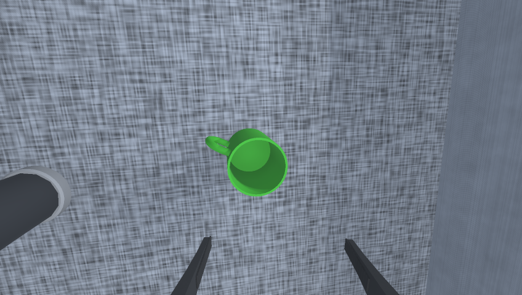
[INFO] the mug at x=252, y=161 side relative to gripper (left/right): left
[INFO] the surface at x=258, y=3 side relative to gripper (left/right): left
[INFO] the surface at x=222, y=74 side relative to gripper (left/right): left
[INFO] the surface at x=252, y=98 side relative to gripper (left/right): left
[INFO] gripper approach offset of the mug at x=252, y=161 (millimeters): 287
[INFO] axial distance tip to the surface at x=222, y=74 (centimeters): 29.1
